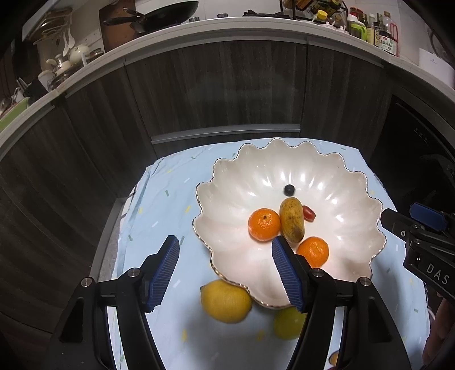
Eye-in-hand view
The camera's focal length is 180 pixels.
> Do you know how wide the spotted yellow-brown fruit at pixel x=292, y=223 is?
I'd estimate 0.03 meters.
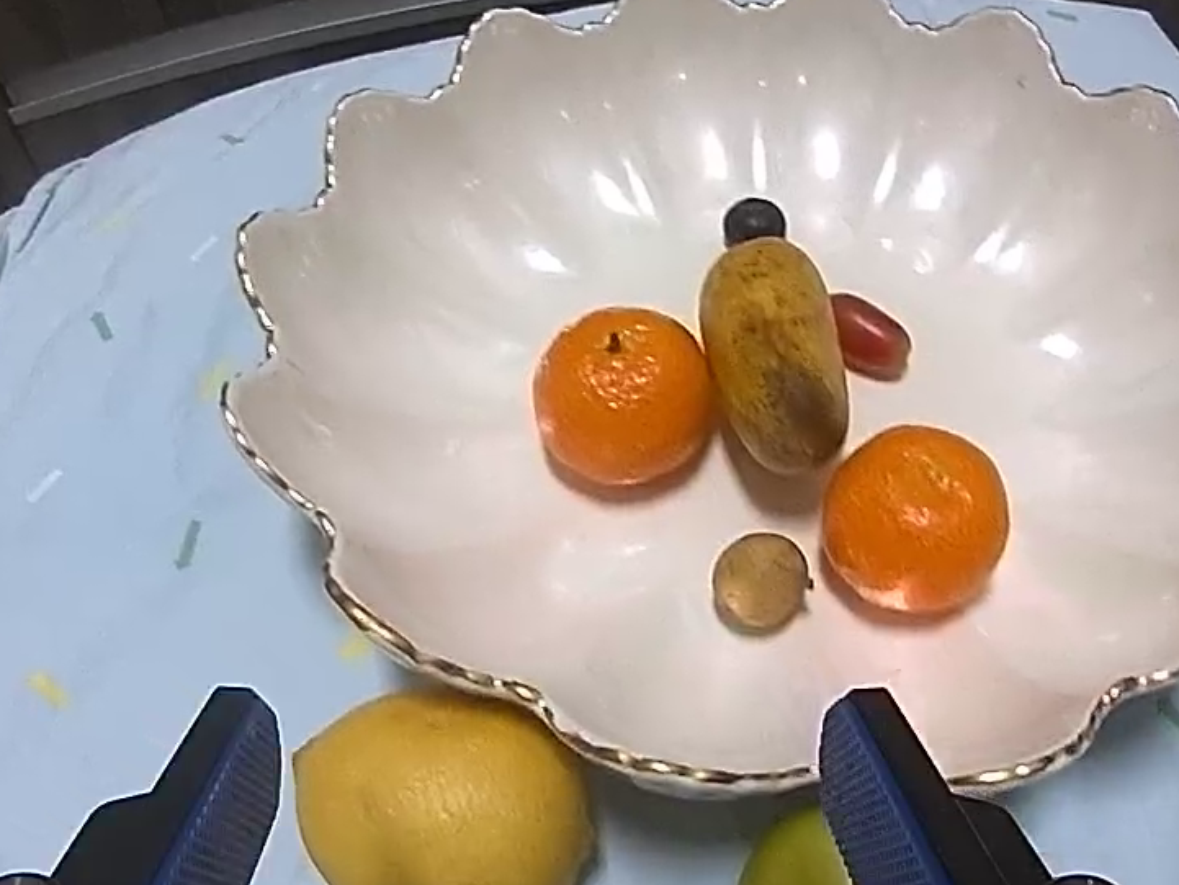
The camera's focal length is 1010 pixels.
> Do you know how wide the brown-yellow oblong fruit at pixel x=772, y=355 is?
I'd estimate 0.03 meters.
